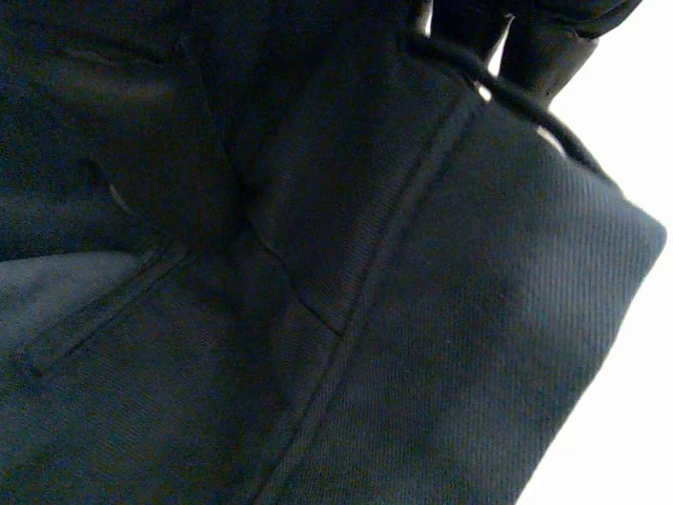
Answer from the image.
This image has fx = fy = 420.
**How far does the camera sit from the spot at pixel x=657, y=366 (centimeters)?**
40.4 centimeters

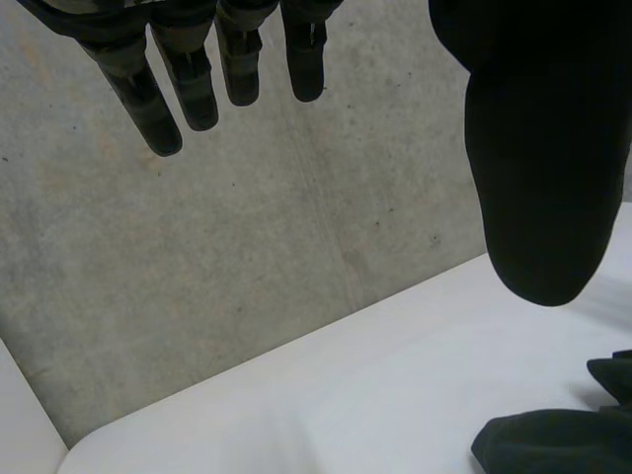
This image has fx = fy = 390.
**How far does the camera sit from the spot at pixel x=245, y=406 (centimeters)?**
61.6 centimeters

